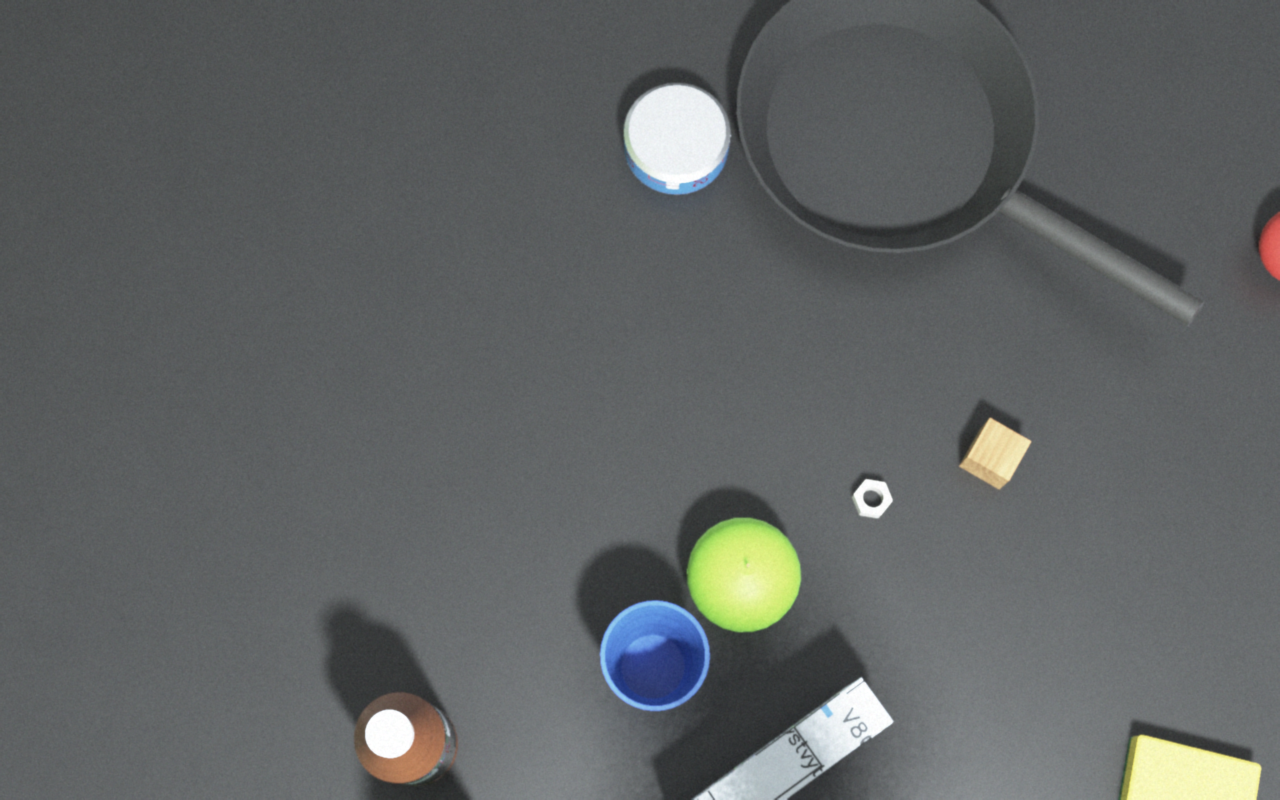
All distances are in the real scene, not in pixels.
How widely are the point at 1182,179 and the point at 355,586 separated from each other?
738mm

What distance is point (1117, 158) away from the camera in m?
1.417

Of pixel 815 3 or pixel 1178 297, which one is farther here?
pixel 815 3

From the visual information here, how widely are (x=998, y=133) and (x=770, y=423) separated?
0.306 meters

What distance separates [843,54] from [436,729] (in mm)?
644

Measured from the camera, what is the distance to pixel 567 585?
1.330m

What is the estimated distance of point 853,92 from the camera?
142.4 centimetres

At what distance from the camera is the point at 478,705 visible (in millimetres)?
1308

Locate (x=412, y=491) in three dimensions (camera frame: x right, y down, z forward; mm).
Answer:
(-176, 71, 1346)

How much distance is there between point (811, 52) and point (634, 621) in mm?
500

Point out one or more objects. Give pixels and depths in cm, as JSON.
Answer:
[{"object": "nut", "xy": [880, 491], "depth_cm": 134.0}, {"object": "cube", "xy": [995, 453], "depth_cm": 132.2}]

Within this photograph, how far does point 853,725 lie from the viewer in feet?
3.995

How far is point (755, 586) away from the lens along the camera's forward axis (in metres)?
1.255

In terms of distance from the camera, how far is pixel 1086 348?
1.379 meters

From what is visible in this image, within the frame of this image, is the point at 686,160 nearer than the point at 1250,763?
No

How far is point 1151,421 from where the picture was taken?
1365 millimetres

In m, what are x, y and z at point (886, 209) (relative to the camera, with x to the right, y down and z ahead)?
(0.199, -0.154, 1.401)

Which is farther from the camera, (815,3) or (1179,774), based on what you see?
(815,3)
